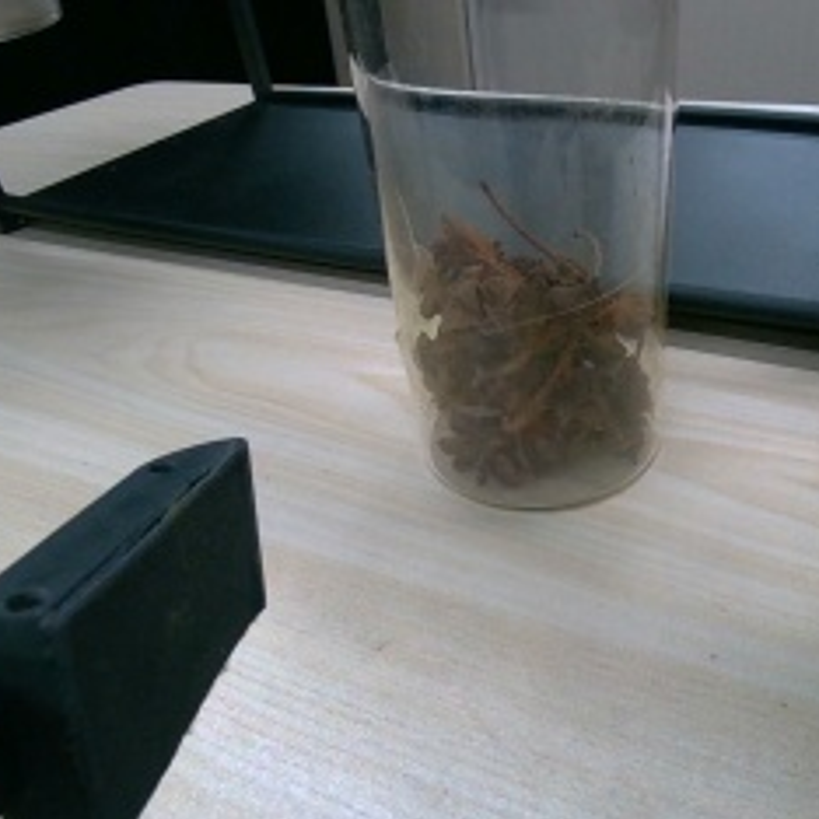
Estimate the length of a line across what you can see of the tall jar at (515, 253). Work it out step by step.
True span: about 6.1 cm
Edges: (386, 253), (663, 253)
Span in pixels = 663 - 386 = 277 px
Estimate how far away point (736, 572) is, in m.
0.17
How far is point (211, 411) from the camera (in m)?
0.23
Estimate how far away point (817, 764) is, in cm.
13.2
